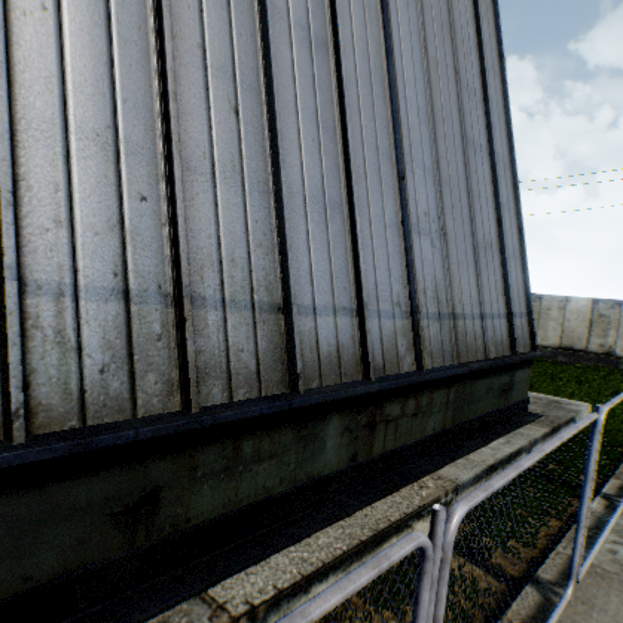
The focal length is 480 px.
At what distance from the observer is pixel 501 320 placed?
10640mm

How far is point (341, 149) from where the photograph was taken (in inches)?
261

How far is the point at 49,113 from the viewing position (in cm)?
356

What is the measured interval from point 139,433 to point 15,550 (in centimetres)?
113

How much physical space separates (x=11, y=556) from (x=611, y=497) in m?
9.19

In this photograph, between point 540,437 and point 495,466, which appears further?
point 540,437

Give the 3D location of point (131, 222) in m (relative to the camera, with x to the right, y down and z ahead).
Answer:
(-1.55, -0.76, 3.99)

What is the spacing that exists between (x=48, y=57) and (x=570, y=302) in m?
28.4

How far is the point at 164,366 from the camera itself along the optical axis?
406 centimetres

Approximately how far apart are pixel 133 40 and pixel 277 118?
68.4 inches

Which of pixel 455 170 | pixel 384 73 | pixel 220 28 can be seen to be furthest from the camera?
pixel 455 170

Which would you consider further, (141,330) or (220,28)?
(220,28)

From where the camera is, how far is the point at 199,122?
4.73 metres

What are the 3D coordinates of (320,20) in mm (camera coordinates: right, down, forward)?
(88, -3921, 6603)

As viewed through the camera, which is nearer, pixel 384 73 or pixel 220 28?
pixel 220 28

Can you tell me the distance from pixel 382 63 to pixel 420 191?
2.09 metres

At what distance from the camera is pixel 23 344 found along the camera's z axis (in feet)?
10.5

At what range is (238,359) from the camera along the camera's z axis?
473cm

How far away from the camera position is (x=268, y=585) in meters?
4.22

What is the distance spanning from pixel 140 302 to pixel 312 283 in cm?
237

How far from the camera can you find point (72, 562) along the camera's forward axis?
136 inches

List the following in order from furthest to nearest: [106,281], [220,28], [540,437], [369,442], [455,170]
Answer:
[540,437]
[455,170]
[369,442]
[220,28]
[106,281]

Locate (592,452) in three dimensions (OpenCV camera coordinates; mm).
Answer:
(2902, 1483, 5169)
